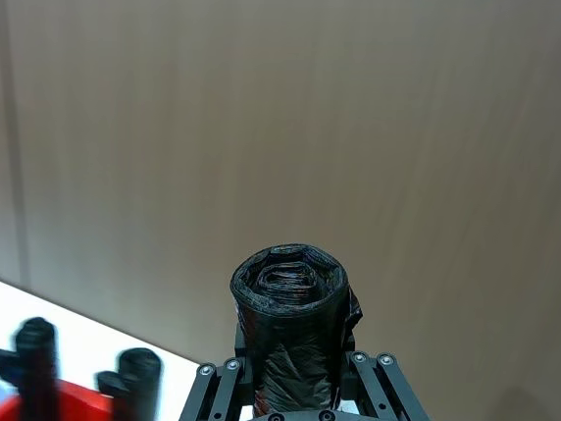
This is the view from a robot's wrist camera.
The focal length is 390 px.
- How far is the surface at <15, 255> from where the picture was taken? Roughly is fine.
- 0.64 metres.
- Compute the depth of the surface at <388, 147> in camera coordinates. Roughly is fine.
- 0.39 metres.
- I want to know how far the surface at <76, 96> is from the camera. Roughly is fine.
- 0.51 metres.
